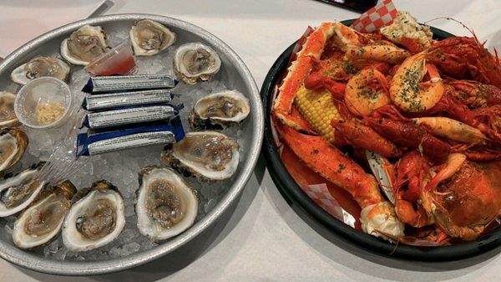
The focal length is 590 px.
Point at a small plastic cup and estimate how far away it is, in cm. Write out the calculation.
Pixel: (42, 96)
Opposite edges: (15, 112), (69, 89)
Size in pixels = √((69 − 15)² + (112 − 89)²) = 59 px
True size ≈ 6.2 cm
Depth = focal length × true size / size in pixels = 590 × 6.2 / 59 = 62.0 cm
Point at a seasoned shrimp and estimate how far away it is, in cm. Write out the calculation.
Pixel: (452, 130)
Opposite edges: (412, 119), (486, 140)
Size in pixels = √((486 − 412)² + (140 − 119)²) = 77 px
True size ≈ 7.6 cm
Depth = focal length × true size / size in pixels = 590 × 7.6 / 77 = 58.2 cm
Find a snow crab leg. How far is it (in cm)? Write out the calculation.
Pixel: (345, 179)
Opposite edges: (276, 120), (402, 234)
Size in pixels = √((402 − 276)² + (234 − 120)²) = 170 px
True size ≈ 17.0 cm
Depth = focal length × true size / size in pixels = 590 × 17.0 / 170 = 59.0 cm
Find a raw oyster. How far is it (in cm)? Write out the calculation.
Pixel: (204, 155)
Opposite edges: (162, 152), (239, 157)
Size in pixels = √((239 − 162)² + (157 − 152)²) = 77 px
True size ≈ 7.7 cm
Depth = focal length × true size / size in pixels = 590 × 7.7 / 77 = 59.0 cm
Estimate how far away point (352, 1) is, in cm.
78.4
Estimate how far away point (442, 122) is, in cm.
58.9
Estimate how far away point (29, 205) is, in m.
0.562
